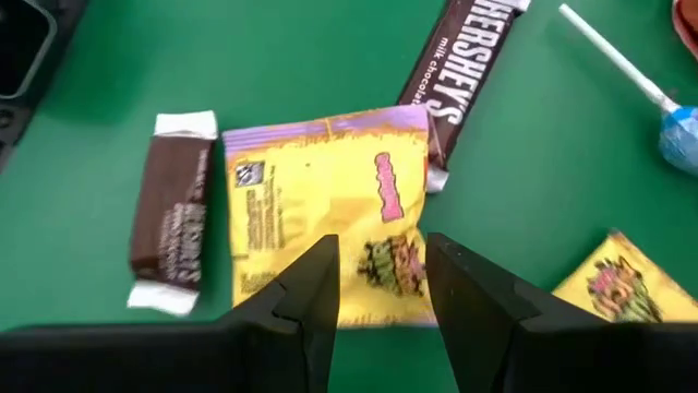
> Viewed upside down, would the blue lollipop look higher in the photo than the yellow candy packet at column 326, row 207?
no
> If the image were wrongly displayed as its mirror image, which way would one look from the yellow candy packet at column 326, row 207 to find the blue lollipop, left or right?
left
> If someone at the camera is told to take the rightmost of the two, which do they pick, the blue lollipop or the yellow candy packet at column 326, row 207?
the blue lollipop
